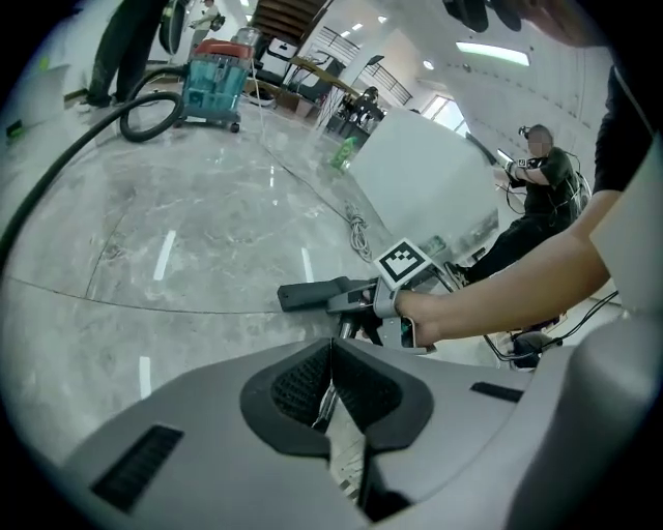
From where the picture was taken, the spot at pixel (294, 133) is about 1098 millimetres away.
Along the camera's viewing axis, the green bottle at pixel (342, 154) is 917 millimetres out.
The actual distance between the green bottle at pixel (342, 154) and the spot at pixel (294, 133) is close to 577 millimetres.
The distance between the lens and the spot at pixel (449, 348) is 508 millimetres.
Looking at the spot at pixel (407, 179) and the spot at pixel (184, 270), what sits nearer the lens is the spot at pixel (184, 270).
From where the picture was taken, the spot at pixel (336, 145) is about 1591 millimetres away.
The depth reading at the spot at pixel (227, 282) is 256 millimetres.
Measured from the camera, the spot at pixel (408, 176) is 701 millimetres away.
